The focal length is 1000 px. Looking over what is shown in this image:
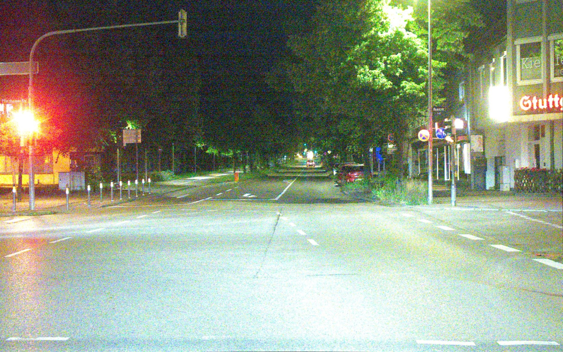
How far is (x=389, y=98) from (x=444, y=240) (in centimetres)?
2066

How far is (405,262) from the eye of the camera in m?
15.6

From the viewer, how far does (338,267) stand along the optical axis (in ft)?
47.9

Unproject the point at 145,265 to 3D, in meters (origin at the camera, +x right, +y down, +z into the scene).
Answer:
(-1.96, 1.35, 14.65)

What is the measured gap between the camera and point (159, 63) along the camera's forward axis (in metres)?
61.1

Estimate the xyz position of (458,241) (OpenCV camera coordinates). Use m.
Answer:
(3.59, 1.38, 20.20)

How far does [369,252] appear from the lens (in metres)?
17.4

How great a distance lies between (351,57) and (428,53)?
3.39 metres

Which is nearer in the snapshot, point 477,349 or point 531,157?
point 477,349

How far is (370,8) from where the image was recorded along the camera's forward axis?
123 feet

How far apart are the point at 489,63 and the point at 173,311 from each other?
41665 mm

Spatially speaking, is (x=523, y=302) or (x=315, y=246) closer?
(x=523, y=302)

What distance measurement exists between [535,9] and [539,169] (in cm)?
636

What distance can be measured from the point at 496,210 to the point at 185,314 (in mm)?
23061

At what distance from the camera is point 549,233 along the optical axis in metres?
22.3

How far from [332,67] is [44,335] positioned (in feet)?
115

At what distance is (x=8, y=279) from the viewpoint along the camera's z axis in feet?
42.4

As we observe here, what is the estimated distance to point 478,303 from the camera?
11016mm

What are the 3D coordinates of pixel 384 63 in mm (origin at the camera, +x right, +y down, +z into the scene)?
(4029, -4156, 38708)

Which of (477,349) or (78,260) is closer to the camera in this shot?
(477,349)

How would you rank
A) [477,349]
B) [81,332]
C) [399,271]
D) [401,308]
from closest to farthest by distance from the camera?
[477,349], [81,332], [401,308], [399,271]

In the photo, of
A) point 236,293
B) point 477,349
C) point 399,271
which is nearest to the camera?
point 477,349

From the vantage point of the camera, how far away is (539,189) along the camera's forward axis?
131ft
